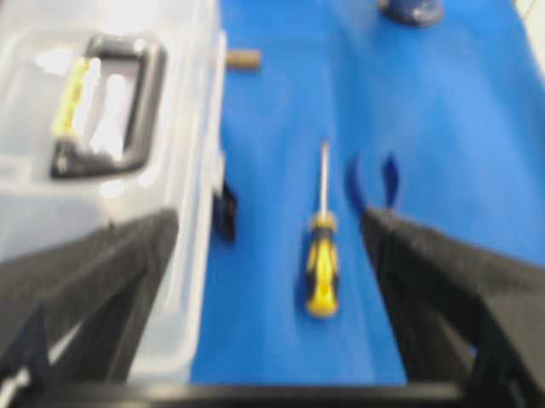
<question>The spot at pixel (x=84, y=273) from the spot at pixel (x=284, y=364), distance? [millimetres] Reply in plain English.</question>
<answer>The spot at pixel (x=84, y=273) and the spot at pixel (x=284, y=364) are 316 millimetres apart.</answer>
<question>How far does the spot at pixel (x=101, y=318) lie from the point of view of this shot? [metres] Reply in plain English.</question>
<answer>From where the picture was taken, the spot at pixel (x=101, y=318) is about 0.13 metres away.</answer>
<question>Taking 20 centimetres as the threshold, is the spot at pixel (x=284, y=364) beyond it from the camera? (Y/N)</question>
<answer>Y</answer>
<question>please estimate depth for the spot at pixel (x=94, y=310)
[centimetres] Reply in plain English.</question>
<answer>From where the picture was taken, the spot at pixel (x=94, y=310) is about 11 centimetres away.</answer>
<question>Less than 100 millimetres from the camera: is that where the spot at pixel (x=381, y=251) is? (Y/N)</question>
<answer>N</answer>
